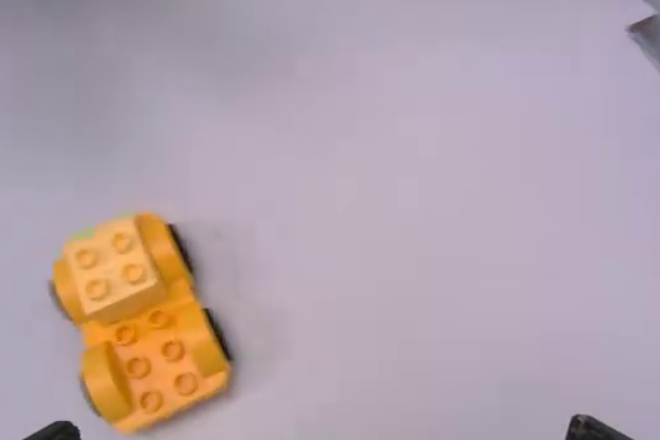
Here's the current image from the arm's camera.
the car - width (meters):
0.054
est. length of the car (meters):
0.088
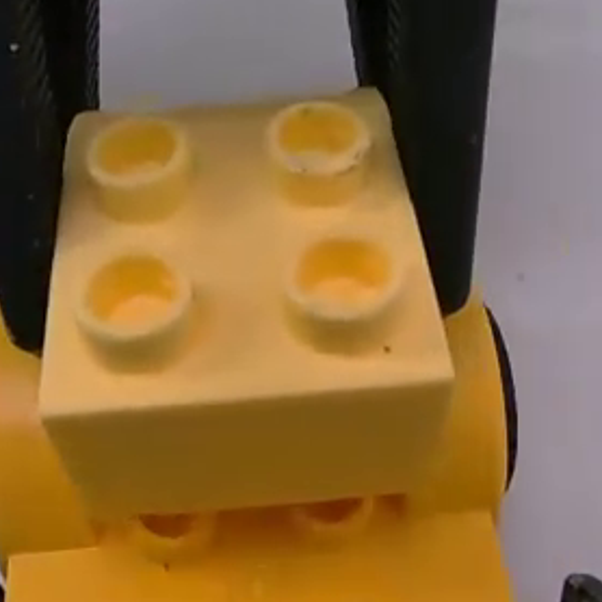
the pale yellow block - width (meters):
0.033
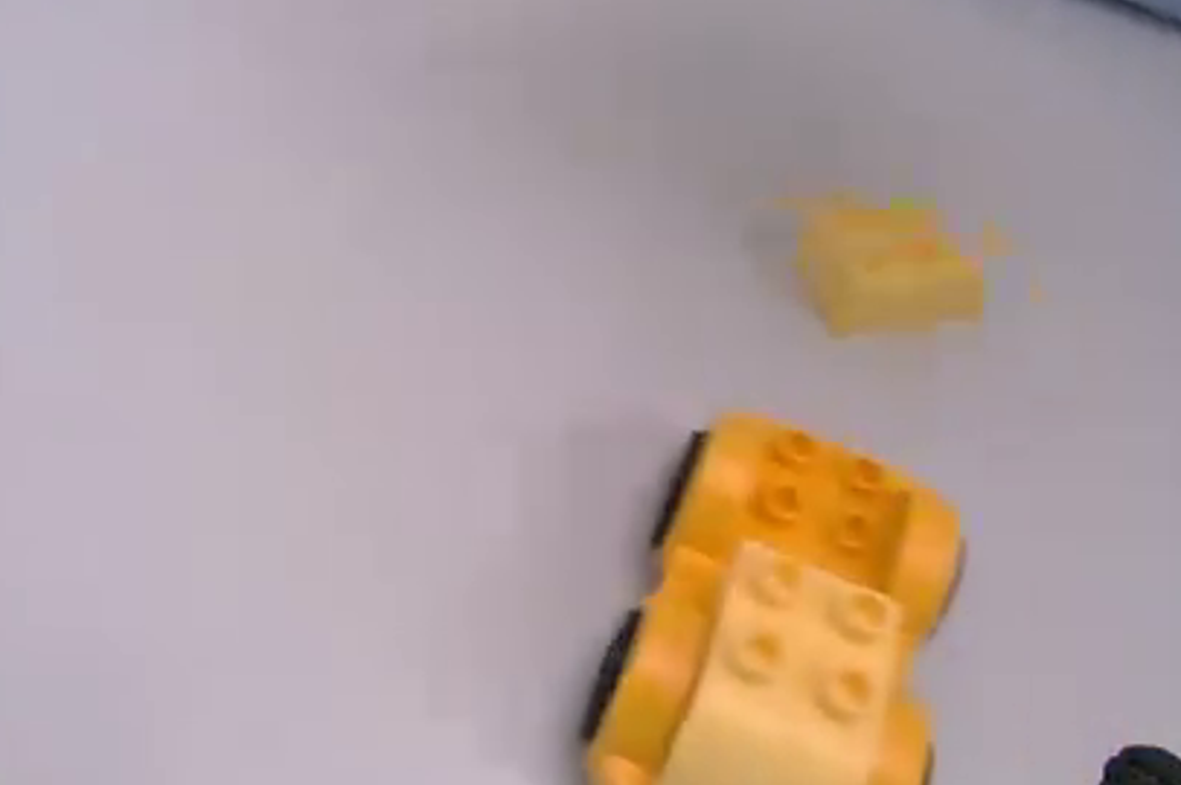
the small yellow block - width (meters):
0.050
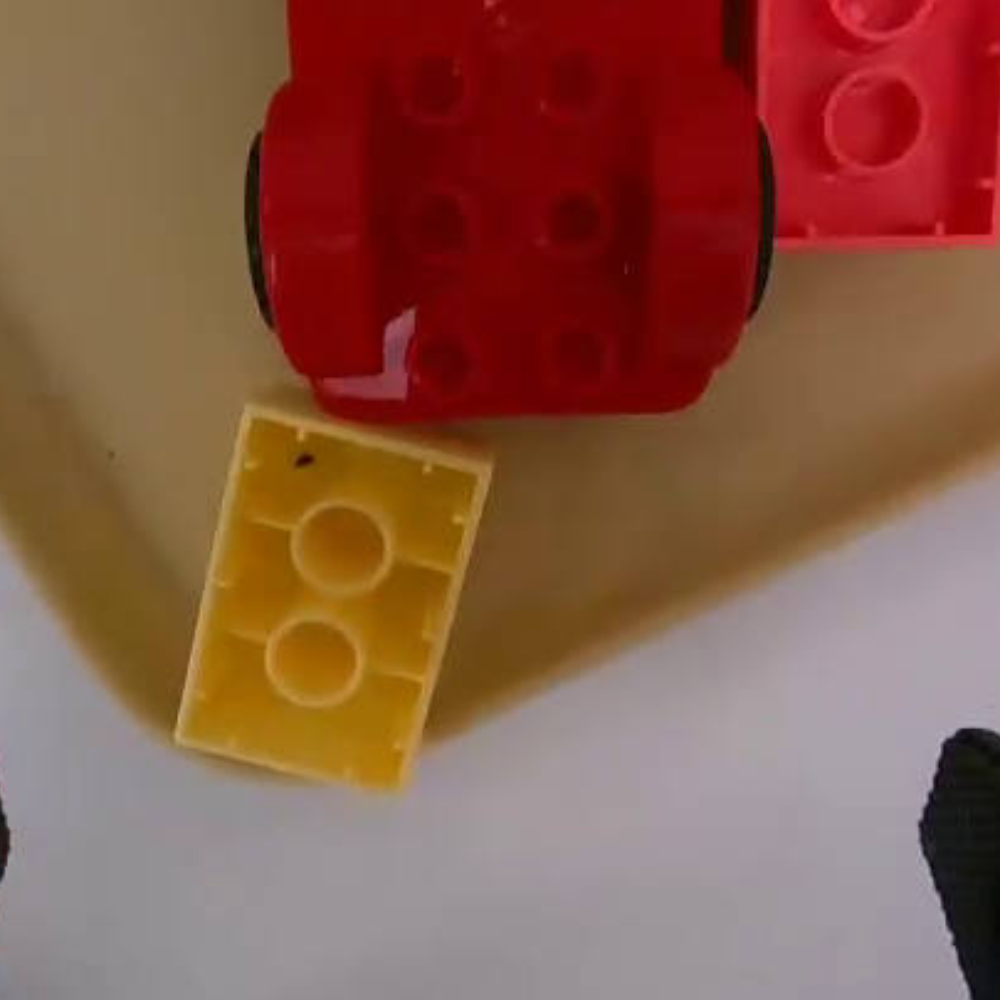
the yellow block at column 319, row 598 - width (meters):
0.034
